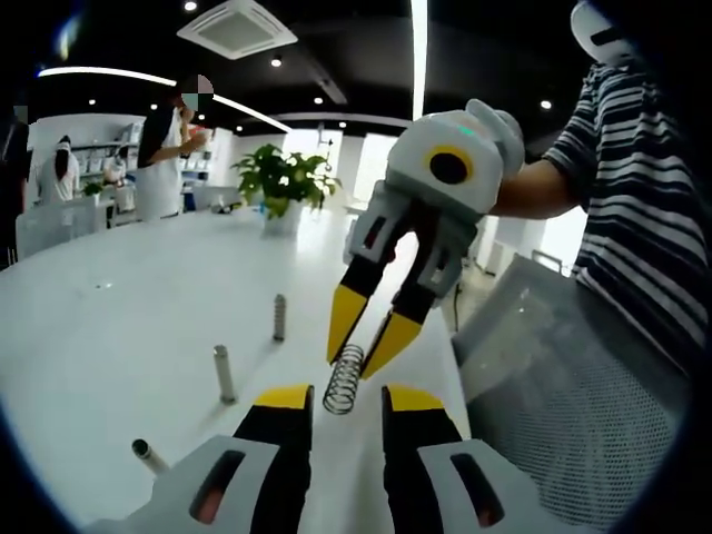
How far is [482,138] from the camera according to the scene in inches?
4.00

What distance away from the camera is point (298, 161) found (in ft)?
2.41

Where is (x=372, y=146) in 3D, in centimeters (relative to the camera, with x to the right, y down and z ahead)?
(41.2, -271.7, 439.4)

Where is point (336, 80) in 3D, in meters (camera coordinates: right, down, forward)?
(-0.270, -3.316, 2.975)

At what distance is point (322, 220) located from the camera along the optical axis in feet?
4.28

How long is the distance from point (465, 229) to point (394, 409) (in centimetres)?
13.1

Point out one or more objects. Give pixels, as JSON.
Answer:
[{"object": "spring", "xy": [346, 379]}, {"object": "grey mesh chair", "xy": [556, 389]}]

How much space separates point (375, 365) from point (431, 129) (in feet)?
0.46

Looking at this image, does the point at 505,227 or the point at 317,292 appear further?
the point at 505,227

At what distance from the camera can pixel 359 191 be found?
4551mm

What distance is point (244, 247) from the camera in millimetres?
597

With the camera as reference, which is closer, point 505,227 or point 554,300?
point 554,300

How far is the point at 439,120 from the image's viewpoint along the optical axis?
102 millimetres

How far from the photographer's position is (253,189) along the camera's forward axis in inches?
30.42

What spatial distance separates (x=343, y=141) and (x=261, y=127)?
225.1 cm

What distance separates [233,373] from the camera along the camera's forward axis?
0.654ft

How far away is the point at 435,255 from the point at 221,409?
21.1 centimetres

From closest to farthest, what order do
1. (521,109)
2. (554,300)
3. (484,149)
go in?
1. (484,149)
2. (554,300)
3. (521,109)
